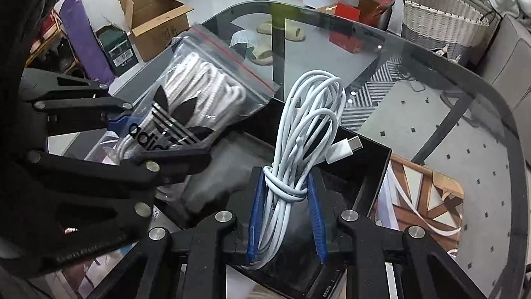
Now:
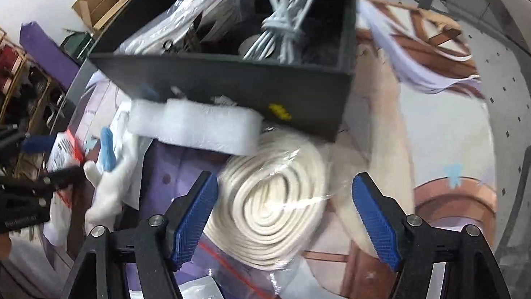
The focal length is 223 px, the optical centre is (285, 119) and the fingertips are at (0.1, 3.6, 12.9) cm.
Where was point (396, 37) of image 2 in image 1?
[397, 209]
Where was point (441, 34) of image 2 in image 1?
[441, 205]
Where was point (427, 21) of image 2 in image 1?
[434, 189]
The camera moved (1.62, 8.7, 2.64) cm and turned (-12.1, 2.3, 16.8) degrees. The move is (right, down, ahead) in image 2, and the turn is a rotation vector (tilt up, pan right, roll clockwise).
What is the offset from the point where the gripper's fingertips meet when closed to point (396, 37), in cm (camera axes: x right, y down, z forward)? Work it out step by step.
Same point in image 1: (397, 209)
Lens distortion: too large to triangulate
Depth by eye ~ 17.3 cm
Right of the camera ~ 10.0 cm
Down from the camera ~ -7.4 cm
From the fingertips = (right, down, depth) - fingertips = (10.0, -7.4, 17.3) - (0.1, 3.6, 12.9) = (9.9, -11.0, 4.4) cm
Is that point where the fingertips would close? no
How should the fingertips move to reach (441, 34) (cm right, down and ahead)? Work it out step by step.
Same point in image 1: (441, 205)
Lens distortion: too large to triangulate
Depth by eye ~ 17.1 cm
Right of the camera ~ 15.7 cm
Down from the camera ~ -8.5 cm
From the fingertips = (right, down, depth) - fingertips = (15.7, -8.5, 17.1) - (0.1, 3.6, 12.9) = (15.6, -12.1, 4.2) cm
Is that point where the fingertips would close? no
